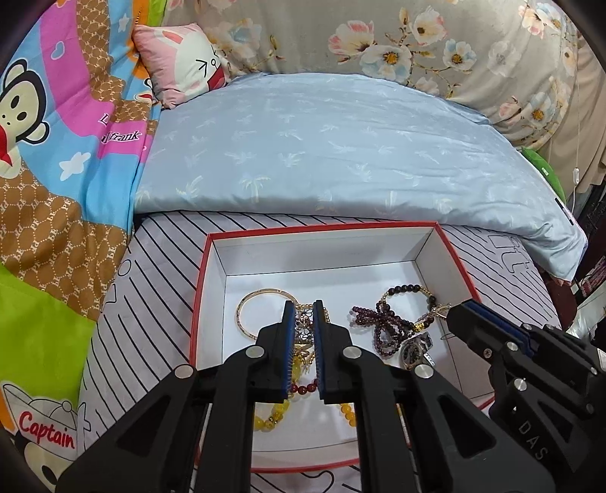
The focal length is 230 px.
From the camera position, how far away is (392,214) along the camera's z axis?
281mm

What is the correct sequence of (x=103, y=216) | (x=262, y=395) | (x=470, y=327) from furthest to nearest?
(x=103, y=216) > (x=470, y=327) > (x=262, y=395)

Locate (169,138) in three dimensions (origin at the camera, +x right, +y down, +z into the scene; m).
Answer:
(-0.274, -0.222, 0.385)

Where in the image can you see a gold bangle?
[249, 303]

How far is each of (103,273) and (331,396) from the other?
12.88 inches

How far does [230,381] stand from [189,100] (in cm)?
80.3

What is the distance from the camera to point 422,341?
0.610ft

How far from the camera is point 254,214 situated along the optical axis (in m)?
0.294

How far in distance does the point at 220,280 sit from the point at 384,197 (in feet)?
0.717

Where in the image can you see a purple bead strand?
(382, 322)

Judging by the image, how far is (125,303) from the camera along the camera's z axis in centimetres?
20.1

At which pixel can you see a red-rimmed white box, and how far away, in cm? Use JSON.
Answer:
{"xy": [211, 273], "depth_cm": 19.0}

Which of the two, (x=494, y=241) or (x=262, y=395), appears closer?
(x=262, y=395)

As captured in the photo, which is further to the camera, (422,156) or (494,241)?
(422,156)

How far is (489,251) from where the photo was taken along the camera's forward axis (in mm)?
274

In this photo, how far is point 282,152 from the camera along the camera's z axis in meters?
0.341

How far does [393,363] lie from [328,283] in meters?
0.105

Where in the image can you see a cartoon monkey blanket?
[57, 171]

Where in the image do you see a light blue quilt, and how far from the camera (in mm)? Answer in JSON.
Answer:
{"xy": [341, 152], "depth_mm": 354}

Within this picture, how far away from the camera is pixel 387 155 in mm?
363

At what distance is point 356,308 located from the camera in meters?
0.211

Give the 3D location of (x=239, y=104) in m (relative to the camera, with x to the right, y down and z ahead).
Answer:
(-0.167, -0.371, 0.513)
